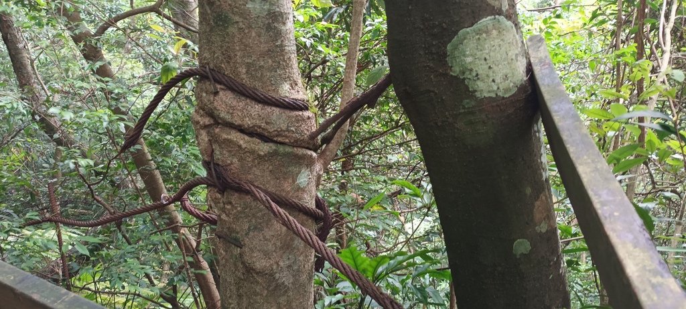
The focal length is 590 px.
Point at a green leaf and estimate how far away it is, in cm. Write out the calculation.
Location: (644, 114)
Endpoints: (612, 118), (670, 116)
Size in pixels = sqrt((670 - 612)^2 + (118 - 116)^2) = 58 px
True size: about 12.0 cm
Distance from the camera = focal length * true size / size in pixels = 590 * 12.0 / 58 = 122.1 cm
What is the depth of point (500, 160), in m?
1.145
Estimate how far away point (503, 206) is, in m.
1.164
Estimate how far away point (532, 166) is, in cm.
117.0
